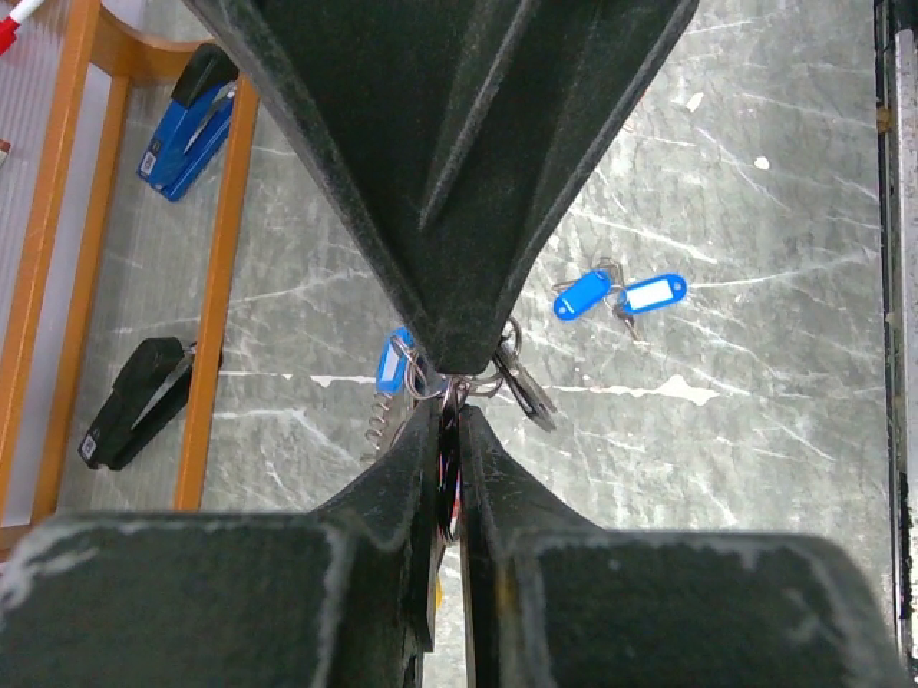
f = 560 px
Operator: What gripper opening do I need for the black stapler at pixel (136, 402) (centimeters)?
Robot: 5.9 centimeters.
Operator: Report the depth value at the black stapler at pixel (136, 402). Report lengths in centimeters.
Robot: 48.5 centimeters.
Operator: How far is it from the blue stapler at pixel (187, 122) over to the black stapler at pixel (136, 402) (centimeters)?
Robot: 26.5 centimeters.
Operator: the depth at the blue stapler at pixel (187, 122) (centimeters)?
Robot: 52.7 centimeters.
